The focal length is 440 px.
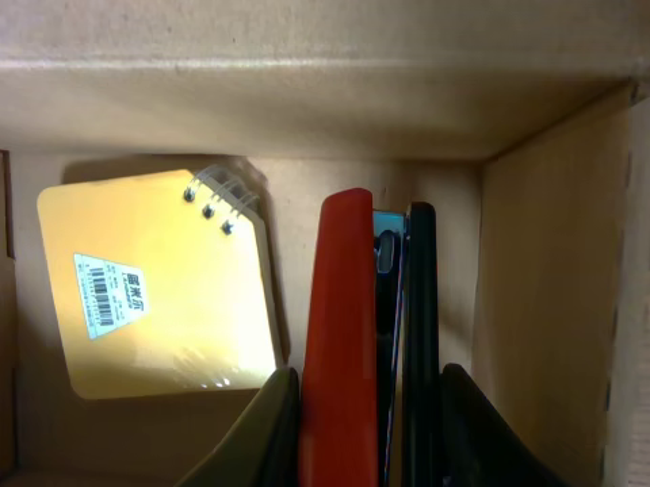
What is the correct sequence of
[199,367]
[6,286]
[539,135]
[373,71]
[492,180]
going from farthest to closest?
[6,286] → [199,367] → [492,180] → [539,135] → [373,71]

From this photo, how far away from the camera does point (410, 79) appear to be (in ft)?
0.208

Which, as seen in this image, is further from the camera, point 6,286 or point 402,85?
point 6,286

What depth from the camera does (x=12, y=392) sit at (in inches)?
7.41

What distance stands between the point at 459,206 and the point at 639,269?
0.100 metres

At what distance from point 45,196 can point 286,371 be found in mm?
125

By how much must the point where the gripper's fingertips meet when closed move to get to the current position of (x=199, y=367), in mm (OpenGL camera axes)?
(-52, -10, -66)

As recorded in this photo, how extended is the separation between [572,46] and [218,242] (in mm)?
122

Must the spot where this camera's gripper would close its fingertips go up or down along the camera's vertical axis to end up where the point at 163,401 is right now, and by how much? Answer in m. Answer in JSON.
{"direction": "down", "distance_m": 0.028}

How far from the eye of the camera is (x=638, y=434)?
14.9cm

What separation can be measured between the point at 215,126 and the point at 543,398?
96 mm

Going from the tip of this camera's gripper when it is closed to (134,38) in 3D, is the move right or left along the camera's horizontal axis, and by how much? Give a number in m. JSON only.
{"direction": "left", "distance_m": 0.035}

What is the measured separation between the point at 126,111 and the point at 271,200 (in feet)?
0.243

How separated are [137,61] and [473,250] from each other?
4.86 inches

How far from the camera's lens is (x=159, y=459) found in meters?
0.180

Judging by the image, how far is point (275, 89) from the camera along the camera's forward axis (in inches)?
2.89

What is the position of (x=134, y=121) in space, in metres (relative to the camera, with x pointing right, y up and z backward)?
(-0.044, 0.029, -0.106)

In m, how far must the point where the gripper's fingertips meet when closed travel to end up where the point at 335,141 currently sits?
0.069

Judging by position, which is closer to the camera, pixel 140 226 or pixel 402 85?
pixel 402 85

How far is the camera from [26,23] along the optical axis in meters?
0.067

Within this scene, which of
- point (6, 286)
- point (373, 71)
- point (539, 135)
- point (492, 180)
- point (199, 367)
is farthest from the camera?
point (6, 286)

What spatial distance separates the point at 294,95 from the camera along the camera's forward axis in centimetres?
7.6

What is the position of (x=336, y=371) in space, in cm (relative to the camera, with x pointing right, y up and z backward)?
(0.2, -2.3, -7.8)

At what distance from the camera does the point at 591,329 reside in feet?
0.216

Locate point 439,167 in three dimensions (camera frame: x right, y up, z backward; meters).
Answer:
(0.041, 0.027, -0.153)

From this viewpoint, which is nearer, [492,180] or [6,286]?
[492,180]

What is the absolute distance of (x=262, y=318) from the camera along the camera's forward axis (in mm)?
154
